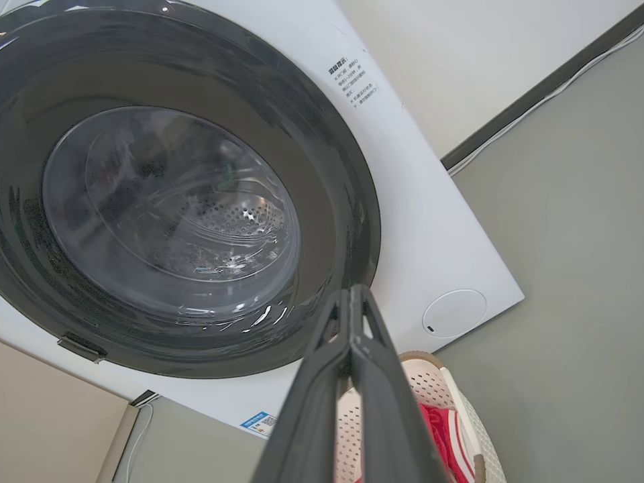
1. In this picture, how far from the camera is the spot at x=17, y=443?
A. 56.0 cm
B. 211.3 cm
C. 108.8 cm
C
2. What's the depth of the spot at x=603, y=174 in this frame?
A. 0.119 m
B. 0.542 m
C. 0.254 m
B
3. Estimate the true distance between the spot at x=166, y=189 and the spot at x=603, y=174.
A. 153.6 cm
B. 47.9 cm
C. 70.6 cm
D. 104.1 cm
C
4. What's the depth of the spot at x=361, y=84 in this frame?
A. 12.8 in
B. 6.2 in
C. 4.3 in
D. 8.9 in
A
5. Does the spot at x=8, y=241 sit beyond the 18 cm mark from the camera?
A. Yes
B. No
A
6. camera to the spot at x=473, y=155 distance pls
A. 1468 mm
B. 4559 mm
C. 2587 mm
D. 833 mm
D
